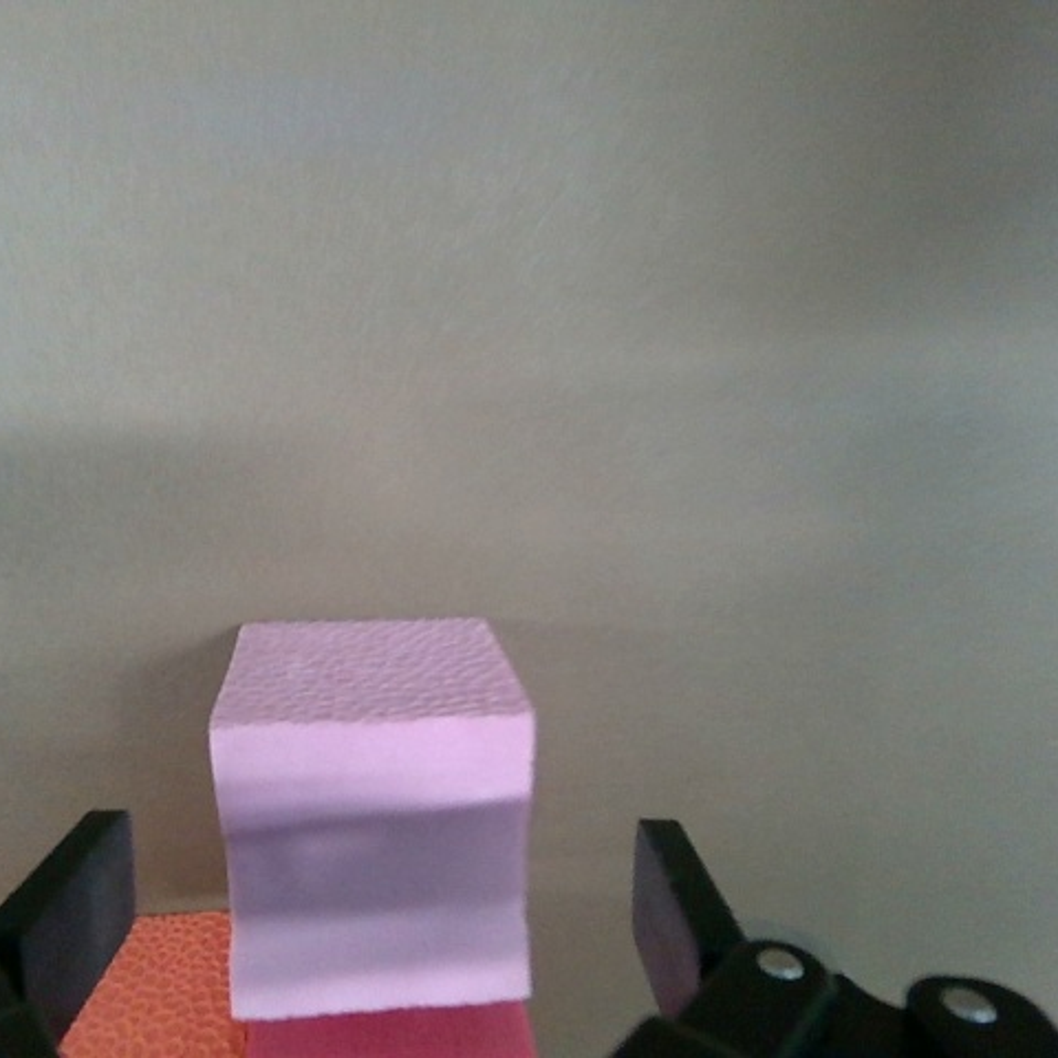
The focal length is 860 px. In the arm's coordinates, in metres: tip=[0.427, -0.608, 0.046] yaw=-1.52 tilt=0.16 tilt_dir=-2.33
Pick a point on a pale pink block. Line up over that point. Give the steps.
Pale pink block: pixel (371, 805)
Where the gripper would land: (385, 861)
Error right in the picture ≈ -0.002 m
Error up in the picture ≈ 0.013 m
Picture right, in the arm's axes = (cos(yaw), sin(yaw)) = (cos(-1.52), sin(-1.52)) = (0.051, -0.999)
Picture up, in the arm's axes = (-sin(yaw), cos(yaw)) = (0.999, 0.051)
Move = error right × picture right + error up × picture up = -0.002 × (0.051, -0.999) + 0.013 × (0.999, 0.051) = (0.013, 0.003) m
Target = tip + move = (0.427, -0.608) + (0.013, 0.003) = (0.440, -0.605) m
Length of the move = √(0.013² + 0.003²) = 0.013 m
Lined up already (within 0.02 m)? 0.013 < 0.02, so yes
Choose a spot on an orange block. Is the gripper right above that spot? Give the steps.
Orange block: pixel (148, 1003)
Where the gripper would land: (385, 861)
Error right in the picture ≈ -0.054 m
Error up in the picture ≈ -0.047 m
Picture right, in the arm's axes = (cos(yaw), sin(yaw)) = (cos(-1.52), sin(-1.52)) = (0.051, -0.999)
Picture up, in the arm's axes = (-sin(yaw), cos(yaw)) = (0.999, 0.051)
Move = error right × picture right + error up × picture up = -0.054 × (0.051, -0.999) + (-0.047) × (0.999, 0.051) = (-0.050, 0.052) m
Target = tip + move = (0.427, -0.608) + (-0.050, 0.052) = (0.377, -0.556) m
Length of the move = √((-0.050)² + 0.052²) = 0.072 m
Lined up (within 0.02 m)? 0.072 ≥ 0.02, so no
